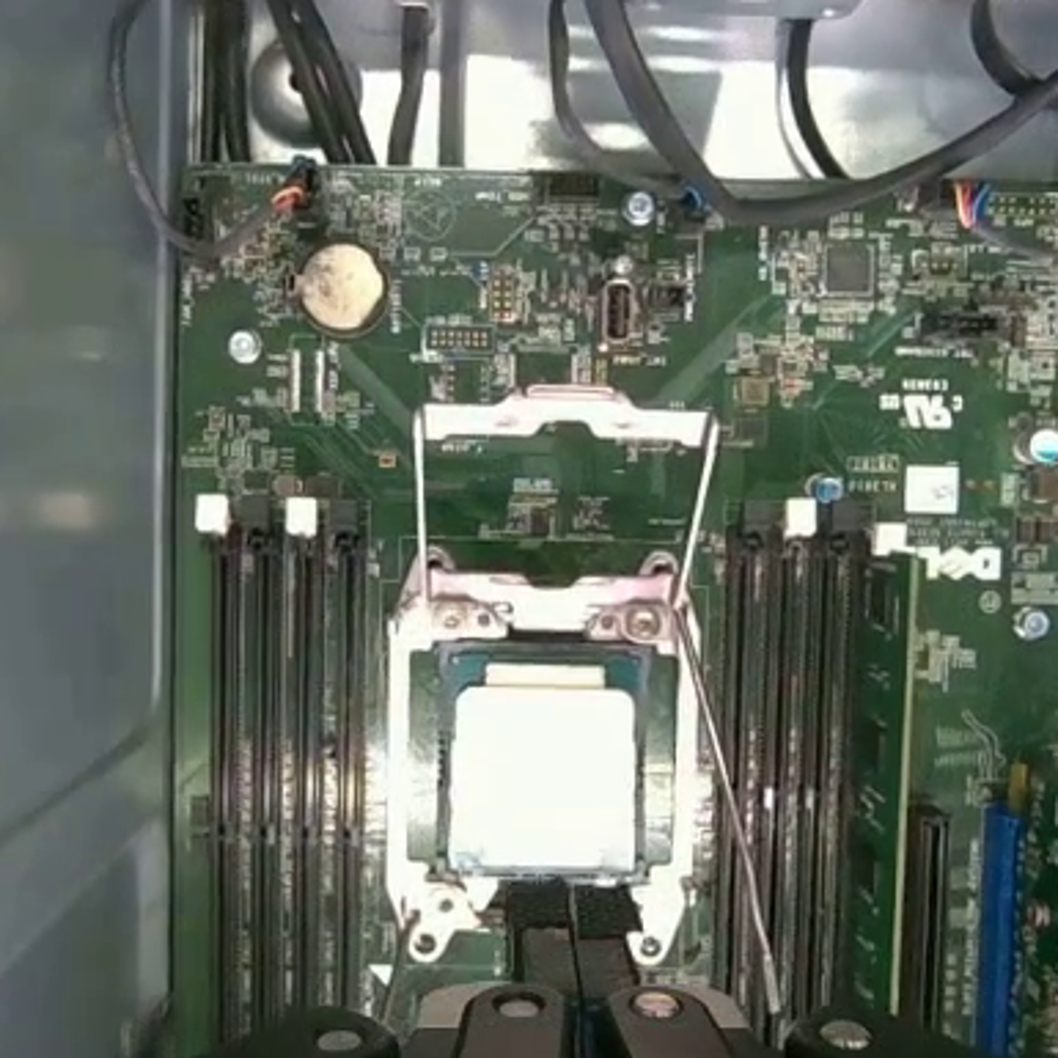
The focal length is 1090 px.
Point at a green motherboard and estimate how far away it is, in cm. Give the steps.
Position in the image: (539, 309)
Endpoints: (751, 1009), (803, 230)
Size in the image = sqrt((803 - 751)^2 + (1009 - 230)^2) = 781 px
Physical size ≈ 19.6 cm
Depth = focal length * physical size / size in the image = 1090 * 19.6 / 781 = 27.4 cm
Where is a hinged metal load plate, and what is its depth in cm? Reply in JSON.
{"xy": [564, 419], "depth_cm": 26.9}
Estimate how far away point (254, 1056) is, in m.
0.099
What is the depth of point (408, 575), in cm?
27.0
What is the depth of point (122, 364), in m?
0.236
